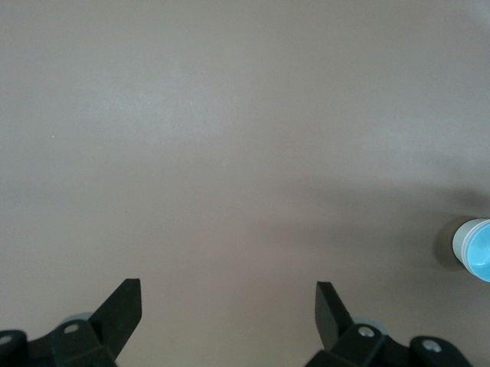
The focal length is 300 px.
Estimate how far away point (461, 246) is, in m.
0.556
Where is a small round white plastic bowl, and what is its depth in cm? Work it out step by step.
Location: (472, 236)
Edges: (471, 220), (471, 272)
Span in the image = 272 - 220 = 52 px
Real span ≈ 9.9 cm
Depth = focal length · real span / span in the image = 300 · 9.9 / 52 = 57.1 cm
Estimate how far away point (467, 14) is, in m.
0.543
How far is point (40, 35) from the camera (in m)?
0.563
